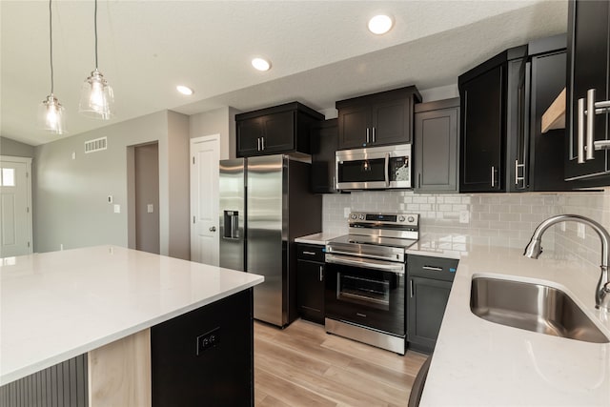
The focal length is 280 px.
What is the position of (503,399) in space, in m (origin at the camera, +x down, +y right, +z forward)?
(0.42, 0.43, 0.60)

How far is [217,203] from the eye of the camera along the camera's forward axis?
3.44 m

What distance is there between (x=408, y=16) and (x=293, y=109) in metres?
1.53

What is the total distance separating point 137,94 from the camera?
3.31 meters

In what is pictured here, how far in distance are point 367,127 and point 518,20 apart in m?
1.34

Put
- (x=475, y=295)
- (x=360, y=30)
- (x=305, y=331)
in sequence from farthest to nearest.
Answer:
1. (x=305, y=331)
2. (x=360, y=30)
3. (x=475, y=295)

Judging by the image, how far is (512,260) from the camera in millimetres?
1924

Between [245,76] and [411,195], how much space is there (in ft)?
6.75

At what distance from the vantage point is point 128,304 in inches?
44.3

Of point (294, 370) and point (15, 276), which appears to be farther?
point (294, 370)

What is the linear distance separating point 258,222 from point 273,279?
630 millimetres

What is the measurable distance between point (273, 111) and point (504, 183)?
237 cm

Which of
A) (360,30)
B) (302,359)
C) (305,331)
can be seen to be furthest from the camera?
(305,331)

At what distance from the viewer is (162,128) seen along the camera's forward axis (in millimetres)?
3619

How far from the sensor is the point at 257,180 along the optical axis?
3.01 metres

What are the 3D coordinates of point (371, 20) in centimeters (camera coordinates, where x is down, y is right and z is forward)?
(-123, 44, 186)

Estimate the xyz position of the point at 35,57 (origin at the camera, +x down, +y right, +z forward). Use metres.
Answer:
(-1.54, -2.84, 2.92)

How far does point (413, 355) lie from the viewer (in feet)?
7.92

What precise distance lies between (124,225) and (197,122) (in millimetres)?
1980

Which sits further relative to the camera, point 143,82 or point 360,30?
point 143,82

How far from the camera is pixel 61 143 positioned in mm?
5496

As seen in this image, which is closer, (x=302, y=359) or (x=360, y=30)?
(x=360, y=30)

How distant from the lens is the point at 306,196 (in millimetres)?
3193
